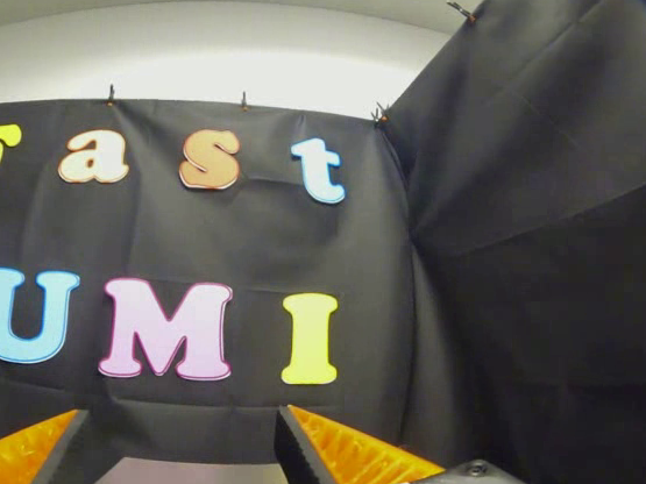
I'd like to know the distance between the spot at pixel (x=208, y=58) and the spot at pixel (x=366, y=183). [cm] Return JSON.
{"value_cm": 92.9}
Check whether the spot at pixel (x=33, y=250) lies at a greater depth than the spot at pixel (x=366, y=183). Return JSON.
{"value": false}
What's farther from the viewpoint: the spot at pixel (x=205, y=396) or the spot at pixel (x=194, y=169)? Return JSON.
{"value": "spot at pixel (x=194, y=169)"}
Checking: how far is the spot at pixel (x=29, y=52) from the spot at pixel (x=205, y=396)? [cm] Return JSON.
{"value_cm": 189.9}
